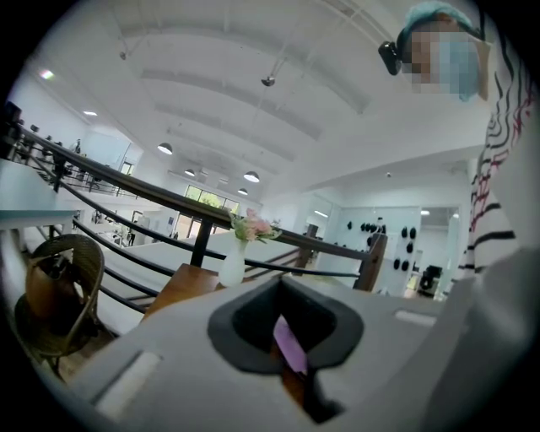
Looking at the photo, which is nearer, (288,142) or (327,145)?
(327,145)

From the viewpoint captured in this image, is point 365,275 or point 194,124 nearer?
point 365,275

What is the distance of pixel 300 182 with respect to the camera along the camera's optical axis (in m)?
3.945

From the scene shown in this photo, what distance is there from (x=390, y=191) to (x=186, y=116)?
24.720 ft

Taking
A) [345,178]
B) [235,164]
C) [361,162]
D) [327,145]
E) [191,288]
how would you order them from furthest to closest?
[235,164]
[327,145]
[345,178]
[361,162]
[191,288]

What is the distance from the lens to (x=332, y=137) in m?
3.060

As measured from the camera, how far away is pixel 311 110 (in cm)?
282.4

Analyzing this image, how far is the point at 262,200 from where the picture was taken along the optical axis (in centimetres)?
620.9

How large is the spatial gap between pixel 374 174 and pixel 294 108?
2.732 metres

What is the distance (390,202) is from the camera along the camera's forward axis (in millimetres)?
3199

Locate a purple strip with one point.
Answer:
(290, 346)

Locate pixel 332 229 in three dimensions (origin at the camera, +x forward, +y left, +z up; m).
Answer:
(4.986, -2.366, -0.617)

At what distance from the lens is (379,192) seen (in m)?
3.586

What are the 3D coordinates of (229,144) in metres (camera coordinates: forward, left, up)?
(4.710, 1.918, 2.914)

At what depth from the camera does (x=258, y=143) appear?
4.569 meters

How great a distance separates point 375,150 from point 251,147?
4.274 metres

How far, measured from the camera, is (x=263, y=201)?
6.144 m

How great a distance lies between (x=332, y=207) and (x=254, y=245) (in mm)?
3931
